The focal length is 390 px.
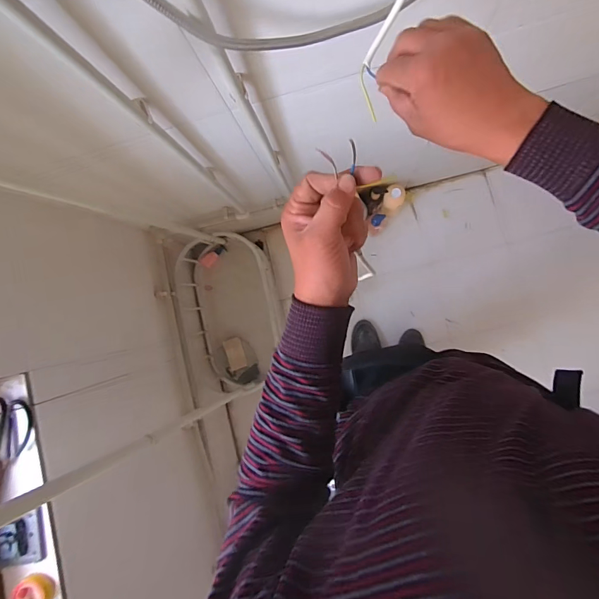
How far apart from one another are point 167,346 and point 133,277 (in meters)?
0.230

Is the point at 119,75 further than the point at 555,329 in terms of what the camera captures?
No

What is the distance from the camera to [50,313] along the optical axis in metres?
0.974

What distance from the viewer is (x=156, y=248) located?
1.202 m

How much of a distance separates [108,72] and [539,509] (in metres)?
0.623

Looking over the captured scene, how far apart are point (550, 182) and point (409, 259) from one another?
3.949ft

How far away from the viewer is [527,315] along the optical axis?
53.53 inches

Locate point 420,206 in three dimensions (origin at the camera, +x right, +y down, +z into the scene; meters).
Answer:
(0.471, -0.366, 1.459)

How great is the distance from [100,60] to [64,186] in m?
0.381

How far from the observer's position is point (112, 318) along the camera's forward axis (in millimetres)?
1094

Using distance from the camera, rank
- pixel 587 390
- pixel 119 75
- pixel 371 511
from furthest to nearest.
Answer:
pixel 587 390 → pixel 119 75 → pixel 371 511

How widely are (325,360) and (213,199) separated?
32.66 inches

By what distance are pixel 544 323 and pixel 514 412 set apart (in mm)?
1186

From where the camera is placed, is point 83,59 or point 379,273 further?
point 379,273

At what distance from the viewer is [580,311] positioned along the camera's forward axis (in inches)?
49.01

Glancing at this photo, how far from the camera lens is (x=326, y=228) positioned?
1.110ft

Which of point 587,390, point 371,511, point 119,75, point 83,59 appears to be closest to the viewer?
point 371,511

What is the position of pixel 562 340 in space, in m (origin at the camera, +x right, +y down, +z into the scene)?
(0.886, 0.129, 1.289)

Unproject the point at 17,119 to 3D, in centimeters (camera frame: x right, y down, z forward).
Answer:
(-43.1, -28.0, 58.4)

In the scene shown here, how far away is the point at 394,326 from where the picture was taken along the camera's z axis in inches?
59.04

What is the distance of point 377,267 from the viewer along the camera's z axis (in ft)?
4.957

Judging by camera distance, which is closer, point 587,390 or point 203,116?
point 203,116

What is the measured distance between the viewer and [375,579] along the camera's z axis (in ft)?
0.812
